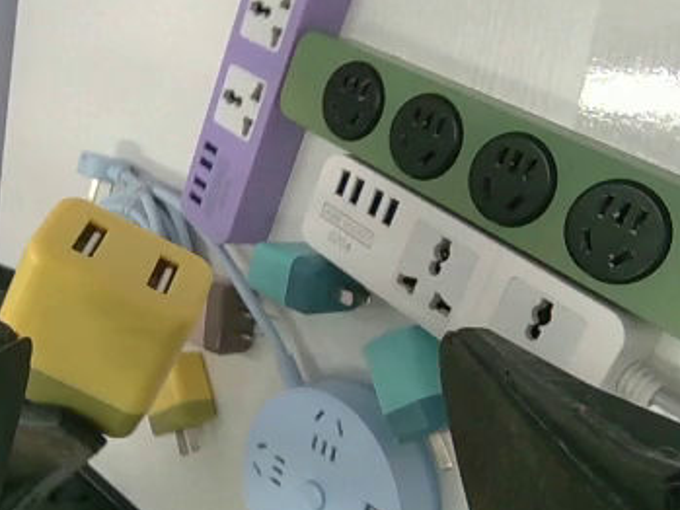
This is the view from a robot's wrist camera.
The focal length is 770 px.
**Question:** will need to grip the yellow plug at x=108, y=296, how wide is it
Use millimetres. Just the number.
**Answer:** 39

**Question:** Which lies at a shorter distance from the camera: the yellow plug at x=108, y=296 or the teal plug at x=291, y=273?
**Answer:** yellow plug

**Question:** What would you say the width of the teal plug at x=291, y=273 is? Use millimetres. Just the number.
**Answer:** 28

**Question:** Check the length of the teal plug at x=291, y=273. Use millimetres. Just the number.
**Answer:** 60

**Question:** From this vantage point, how far off is the round blue socket? Use millimetres. Just the number.
**Answer:** 360

